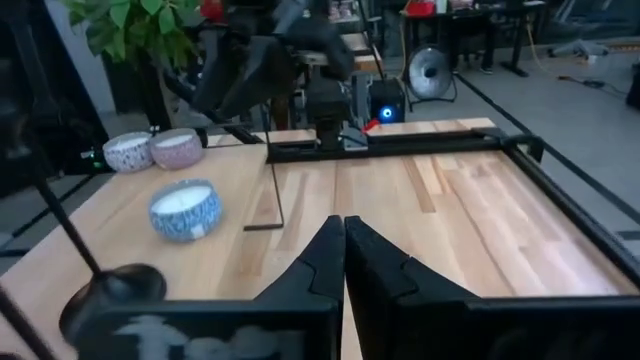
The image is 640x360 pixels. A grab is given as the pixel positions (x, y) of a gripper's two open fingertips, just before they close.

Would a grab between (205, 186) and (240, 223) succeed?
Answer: No

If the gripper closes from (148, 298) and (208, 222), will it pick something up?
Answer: No

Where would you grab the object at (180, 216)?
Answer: [[144, 236], [232, 204]]

